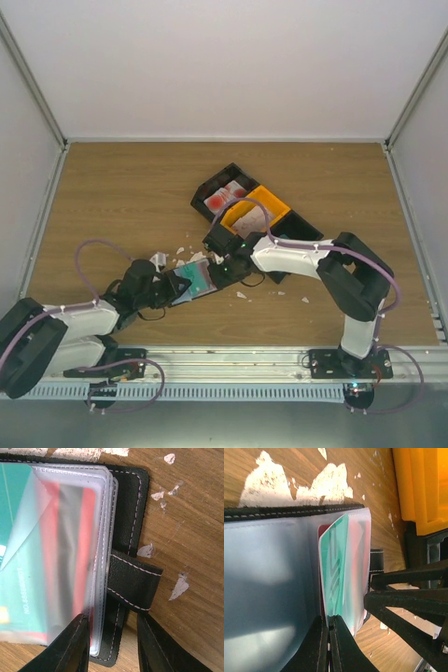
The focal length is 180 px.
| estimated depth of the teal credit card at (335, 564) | 10.0 cm |
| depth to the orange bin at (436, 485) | 19.2 cm |
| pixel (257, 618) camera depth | 7.8 cm |
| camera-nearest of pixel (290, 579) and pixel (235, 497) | pixel (235, 497) |
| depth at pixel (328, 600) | 9.0 cm |
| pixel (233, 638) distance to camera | 7.0 cm |
